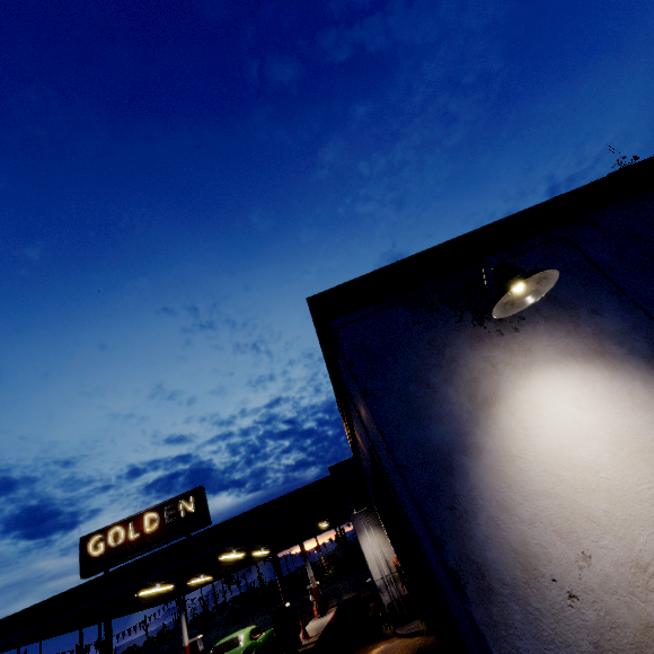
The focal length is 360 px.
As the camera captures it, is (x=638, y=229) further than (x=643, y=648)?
Yes

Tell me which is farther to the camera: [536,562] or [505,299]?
[505,299]

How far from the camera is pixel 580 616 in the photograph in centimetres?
195

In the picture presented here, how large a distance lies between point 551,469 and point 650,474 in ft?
1.81

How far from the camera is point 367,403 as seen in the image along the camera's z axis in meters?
2.69

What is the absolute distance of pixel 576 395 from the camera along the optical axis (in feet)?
8.35

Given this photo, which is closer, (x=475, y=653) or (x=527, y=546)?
(x=527, y=546)

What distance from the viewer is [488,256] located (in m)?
2.62

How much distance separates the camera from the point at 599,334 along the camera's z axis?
2748 millimetres

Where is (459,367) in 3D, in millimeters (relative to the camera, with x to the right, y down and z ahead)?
(1005, 309, 2751)

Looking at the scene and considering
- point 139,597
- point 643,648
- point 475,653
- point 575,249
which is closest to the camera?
point 643,648

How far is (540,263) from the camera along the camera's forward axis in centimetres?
313

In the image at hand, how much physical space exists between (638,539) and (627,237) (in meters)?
2.37

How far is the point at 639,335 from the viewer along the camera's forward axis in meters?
2.71

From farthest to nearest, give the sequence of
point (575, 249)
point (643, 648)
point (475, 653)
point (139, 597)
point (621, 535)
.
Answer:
point (139, 597)
point (575, 249)
point (475, 653)
point (621, 535)
point (643, 648)

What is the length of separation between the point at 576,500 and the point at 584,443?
0.37 metres

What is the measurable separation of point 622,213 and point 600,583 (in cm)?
295

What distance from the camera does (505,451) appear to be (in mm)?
2411

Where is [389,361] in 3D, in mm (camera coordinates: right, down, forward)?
(495, 277, 2842)

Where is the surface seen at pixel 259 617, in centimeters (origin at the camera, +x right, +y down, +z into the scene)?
(-650, 2849, 3445)

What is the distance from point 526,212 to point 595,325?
46.3 inches

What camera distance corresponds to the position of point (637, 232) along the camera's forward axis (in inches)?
125

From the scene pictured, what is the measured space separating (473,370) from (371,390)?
0.77 m
